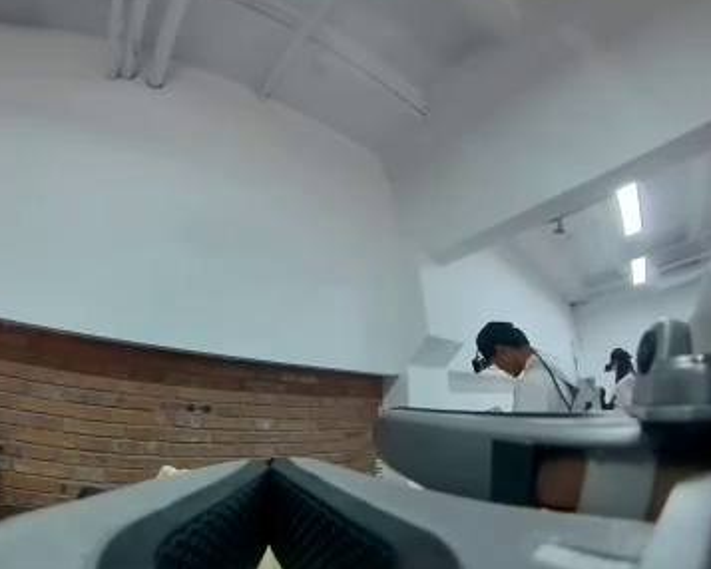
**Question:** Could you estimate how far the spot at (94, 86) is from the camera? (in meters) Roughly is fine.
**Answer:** 1.00m

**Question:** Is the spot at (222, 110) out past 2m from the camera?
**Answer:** no

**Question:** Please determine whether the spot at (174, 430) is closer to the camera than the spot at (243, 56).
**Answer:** yes

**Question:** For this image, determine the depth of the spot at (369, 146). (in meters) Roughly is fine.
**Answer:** 2.32m

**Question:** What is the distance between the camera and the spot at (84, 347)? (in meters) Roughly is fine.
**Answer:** 0.82m

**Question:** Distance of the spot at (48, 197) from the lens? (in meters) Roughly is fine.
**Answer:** 0.77m

